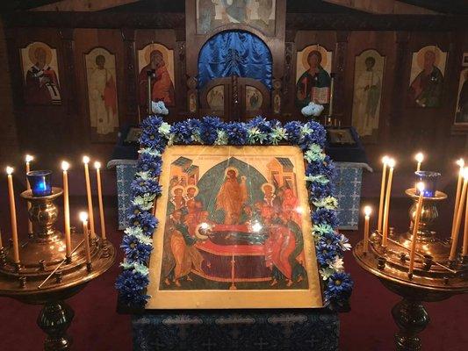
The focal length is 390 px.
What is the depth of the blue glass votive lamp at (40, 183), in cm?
202.7
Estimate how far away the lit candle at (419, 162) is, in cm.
230.9
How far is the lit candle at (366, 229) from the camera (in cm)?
210.7
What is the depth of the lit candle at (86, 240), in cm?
192.7
